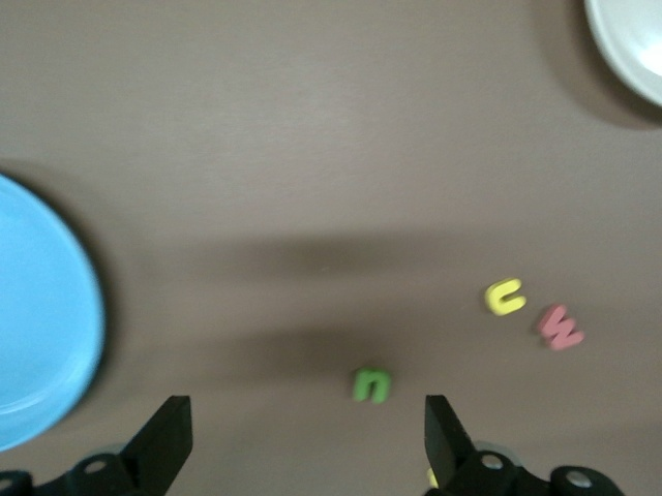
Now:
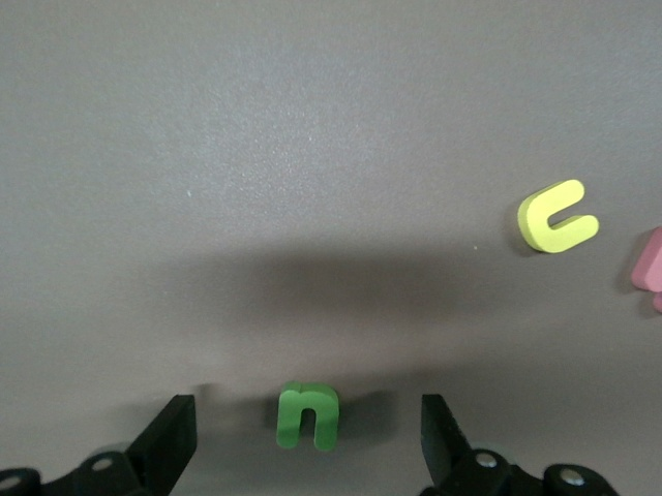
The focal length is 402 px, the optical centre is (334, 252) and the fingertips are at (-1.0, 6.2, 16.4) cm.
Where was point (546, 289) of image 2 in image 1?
[493, 332]
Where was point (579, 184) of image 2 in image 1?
[519, 281]
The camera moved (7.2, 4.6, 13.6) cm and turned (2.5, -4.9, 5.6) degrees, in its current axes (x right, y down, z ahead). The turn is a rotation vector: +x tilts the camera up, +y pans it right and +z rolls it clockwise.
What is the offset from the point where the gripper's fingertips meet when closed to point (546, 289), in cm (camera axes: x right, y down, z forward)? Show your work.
Same point in image 1: (493, 332)
Lens distortion: small
Without the rotation = (493, 332) rotated by (-2.5, 4.9, -5.6) degrees = (544, 335)
Shift in y = 335 - 289 = 46 px
Pixels from centre = 335 - 252 = 83 px
Depth = (focal length * move down - pixels from centre * move ahead) / shift = (402 * 4.6 - 83 * 13.6) / 46 = (1849.2 - 1128.8) / 46 = 720.4 / 46 = 15.7 cm
Right of the camera = (x - centre x) * depth / focal length = (546 - 334) * 15.7 / 402 = 8.3 cm
Down from the camera = (y - centre y) * depth / focal length = (289 - 252) * 15.7 / 402 = 1.4 cm
From the fingertips = (right, down, depth) - fingertips = (8.3, 1.4, 15.7) - (-1.0, 6.2, 16.4) = (9.3, -4.8, -0.7) cm
If I closed now, would that point be between the fingertips? no
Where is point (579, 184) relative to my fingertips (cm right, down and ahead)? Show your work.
Same point in image 1: (519, 281)
Lens distortion: small
Without the rotation = (519, 281) rotated by (-2.5, 4.9, -5.6) degrees = (566, 280)
Shift in y = 280 - 184 = 96 px
Pixels from centre = 280 - 252 = 28 px
Depth = (focal length * move down - pixels from centre * move ahead) / shift = (402 * 4.6 - 28 * 13.6) / 96 = (1849.2 - 380.8) / 96 = 1468.4 / 96 = 15.3 cm
Right of the camera = (x - centre x) * depth / focal length = (579 - 334) * 15.3 / 402 = 9.3 cm
Down from the camera = (y - centre y) * depth / focal length = (184 - 252) * 15.3 / 402 = -2.6 cm
From the fingertips = (right, down, depth) - fingertips = (9.3, -2.6, 15.3) - (-1.0, 6.2, 16.4) = (10.3, -8.8, -1.1) cm
If I closed now, would that point be between the fingertips? no
